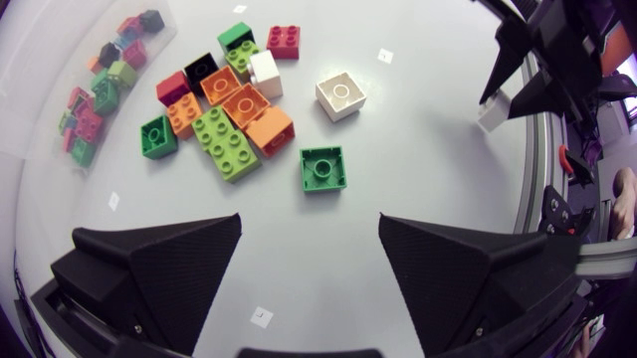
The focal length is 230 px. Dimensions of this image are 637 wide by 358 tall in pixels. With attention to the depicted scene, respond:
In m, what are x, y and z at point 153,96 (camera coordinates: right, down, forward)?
(-0.179, -0.075, 0.208)

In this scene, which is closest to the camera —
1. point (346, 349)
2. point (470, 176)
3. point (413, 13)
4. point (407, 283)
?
point (407, 283)

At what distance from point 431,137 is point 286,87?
148 mm

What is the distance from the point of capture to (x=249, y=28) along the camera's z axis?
0.189 m

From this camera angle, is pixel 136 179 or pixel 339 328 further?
pixel 136 179

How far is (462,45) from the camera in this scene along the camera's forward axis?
0.227 m

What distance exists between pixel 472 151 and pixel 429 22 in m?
0.188

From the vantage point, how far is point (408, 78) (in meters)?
0.210

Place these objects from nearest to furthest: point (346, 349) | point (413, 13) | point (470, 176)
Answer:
point (346, 349), point (470, 176), point (413, 13)

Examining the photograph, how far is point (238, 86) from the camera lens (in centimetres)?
18.6

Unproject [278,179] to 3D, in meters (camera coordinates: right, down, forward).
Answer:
(-0.026, 0.014, 0.185)

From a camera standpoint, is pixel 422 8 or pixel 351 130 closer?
pixel 351 130

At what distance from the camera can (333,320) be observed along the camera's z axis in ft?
0.512

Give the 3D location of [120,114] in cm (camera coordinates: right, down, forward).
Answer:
(-23.4, -5.9, 20.4)

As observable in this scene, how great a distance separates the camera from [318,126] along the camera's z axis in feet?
0.643

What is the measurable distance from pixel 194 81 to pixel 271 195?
0.447 feet

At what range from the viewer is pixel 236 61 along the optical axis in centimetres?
19.3

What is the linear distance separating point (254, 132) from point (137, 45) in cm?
19.9

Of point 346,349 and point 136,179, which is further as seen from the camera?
point 136,179

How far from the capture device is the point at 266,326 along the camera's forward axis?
0.507ft

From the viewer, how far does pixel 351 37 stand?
22.2 cm

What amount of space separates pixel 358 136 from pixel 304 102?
58mm

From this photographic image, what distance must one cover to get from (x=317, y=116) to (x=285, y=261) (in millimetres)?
127
